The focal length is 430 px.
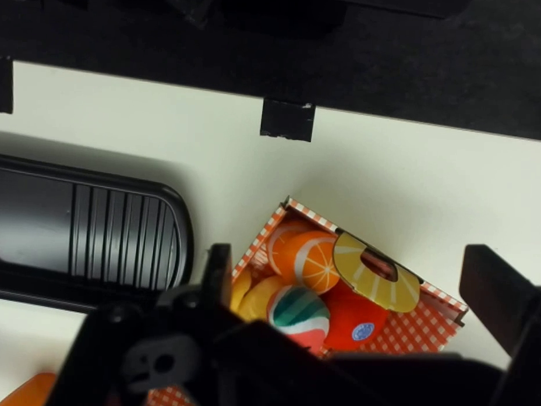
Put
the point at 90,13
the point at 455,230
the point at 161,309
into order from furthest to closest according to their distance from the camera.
1. the point at 90,13
2. the point at 455,230
3. the point at 161,309

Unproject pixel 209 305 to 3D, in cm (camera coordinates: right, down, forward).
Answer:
(-1.6, 2.7, 11.3)

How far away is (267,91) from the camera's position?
1106mm

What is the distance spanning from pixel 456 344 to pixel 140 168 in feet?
1.263

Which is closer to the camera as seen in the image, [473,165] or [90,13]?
[473,165]

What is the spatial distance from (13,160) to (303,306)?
0.303m

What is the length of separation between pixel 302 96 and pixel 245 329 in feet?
3.489

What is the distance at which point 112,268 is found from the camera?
0.451 metres

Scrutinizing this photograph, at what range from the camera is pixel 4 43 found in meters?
1.078

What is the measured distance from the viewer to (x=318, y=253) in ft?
1.143

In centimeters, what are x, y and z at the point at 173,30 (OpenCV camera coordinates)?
(-24.3, -43.1, 106.4)

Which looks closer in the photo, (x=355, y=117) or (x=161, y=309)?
(x=161, y=309)

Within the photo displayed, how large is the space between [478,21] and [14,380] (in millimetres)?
1182

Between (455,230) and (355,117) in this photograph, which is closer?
(355,117)

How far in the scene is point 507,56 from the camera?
3.549 ft

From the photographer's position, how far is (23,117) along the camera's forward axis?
412mm

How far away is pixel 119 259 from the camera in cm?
45.0

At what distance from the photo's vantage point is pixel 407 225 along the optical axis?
431 mm

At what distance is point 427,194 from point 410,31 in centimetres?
78.9

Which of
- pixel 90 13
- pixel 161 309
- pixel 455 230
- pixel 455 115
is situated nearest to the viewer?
pixel 161 309

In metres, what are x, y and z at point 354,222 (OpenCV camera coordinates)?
(0.084, 0.019, 0.432)

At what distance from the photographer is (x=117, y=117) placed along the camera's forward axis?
0.409 metres

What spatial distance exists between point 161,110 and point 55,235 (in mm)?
176
